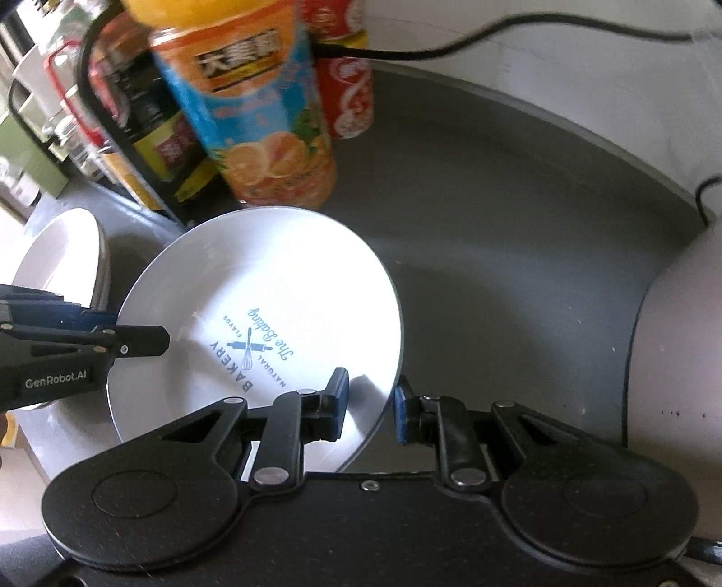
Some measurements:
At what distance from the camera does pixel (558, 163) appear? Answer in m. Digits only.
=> 0.256
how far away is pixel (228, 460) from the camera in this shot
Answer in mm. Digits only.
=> 66
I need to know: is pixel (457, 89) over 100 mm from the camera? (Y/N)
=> Y
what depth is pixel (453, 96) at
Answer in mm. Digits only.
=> 260
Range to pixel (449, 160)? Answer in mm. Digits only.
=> 277
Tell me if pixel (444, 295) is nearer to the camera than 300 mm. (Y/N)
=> Y
